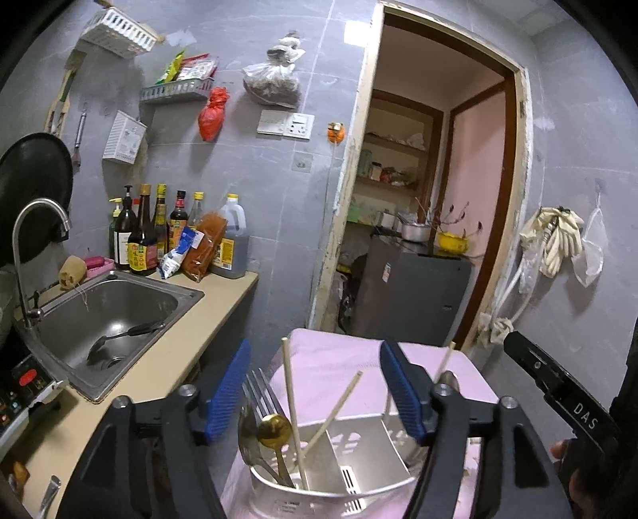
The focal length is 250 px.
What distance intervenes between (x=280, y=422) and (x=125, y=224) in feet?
2.420

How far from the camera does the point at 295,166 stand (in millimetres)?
714

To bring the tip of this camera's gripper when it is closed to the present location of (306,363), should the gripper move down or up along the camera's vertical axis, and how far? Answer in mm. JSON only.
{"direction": "down", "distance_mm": 120}

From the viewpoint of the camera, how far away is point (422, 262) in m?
1.176

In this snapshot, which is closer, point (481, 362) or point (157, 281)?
point (157, 281)

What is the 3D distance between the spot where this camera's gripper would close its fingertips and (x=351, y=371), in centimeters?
33.2

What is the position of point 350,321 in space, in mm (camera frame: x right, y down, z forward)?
(270, 331, 1841)

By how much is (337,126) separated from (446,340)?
4.296 ft

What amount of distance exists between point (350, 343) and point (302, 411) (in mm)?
223

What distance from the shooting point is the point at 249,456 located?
0.414 ft

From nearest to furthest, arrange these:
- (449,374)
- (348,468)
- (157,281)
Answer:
(449,374) < (348,468) < (157,281)

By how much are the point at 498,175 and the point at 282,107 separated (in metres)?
1.194

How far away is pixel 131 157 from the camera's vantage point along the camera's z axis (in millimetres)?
558

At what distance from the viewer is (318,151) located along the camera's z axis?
0.698 meters

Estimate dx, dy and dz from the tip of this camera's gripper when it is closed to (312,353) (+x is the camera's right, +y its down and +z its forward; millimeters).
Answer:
(-6, 111, 330)

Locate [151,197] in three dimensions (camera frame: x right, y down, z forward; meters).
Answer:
(-0.604, -0.296, 0.725)

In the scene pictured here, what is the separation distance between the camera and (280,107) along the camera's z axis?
0.641 metres

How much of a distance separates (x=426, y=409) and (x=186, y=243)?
29.82 inches

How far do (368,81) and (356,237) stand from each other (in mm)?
1474

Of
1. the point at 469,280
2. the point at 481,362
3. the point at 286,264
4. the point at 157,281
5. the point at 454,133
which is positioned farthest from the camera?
the point at 454,133

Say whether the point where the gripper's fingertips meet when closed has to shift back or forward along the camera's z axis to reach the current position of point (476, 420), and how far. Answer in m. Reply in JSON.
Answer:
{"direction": "back", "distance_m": 0.071}

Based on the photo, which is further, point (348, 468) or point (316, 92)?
point (316, 92)

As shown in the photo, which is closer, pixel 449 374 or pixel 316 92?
pixel 449 374

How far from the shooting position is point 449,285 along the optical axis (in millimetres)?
1222

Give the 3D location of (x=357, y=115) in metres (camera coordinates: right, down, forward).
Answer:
(0.137, -0.526, 0.662)

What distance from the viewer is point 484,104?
3.382ft

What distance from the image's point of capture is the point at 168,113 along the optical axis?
63.9cm
